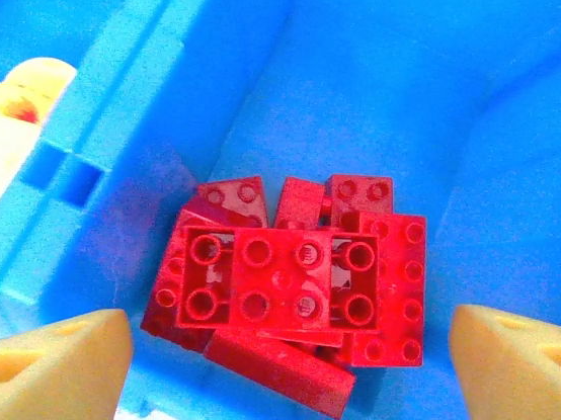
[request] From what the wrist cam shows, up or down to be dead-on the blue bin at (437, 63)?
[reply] up
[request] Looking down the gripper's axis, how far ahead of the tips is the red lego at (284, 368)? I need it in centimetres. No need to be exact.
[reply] 5 centimetres
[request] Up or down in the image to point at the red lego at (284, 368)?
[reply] down
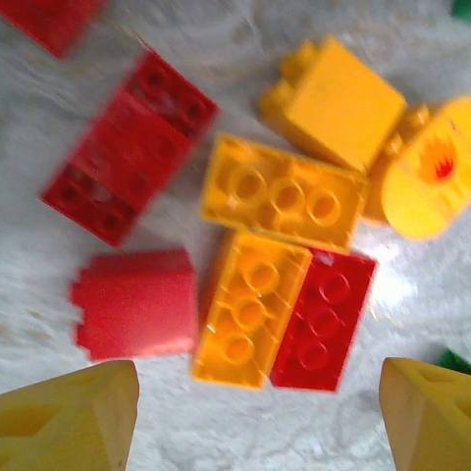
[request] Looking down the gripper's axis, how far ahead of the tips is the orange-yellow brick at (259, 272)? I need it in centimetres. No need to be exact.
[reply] 6 centimetres
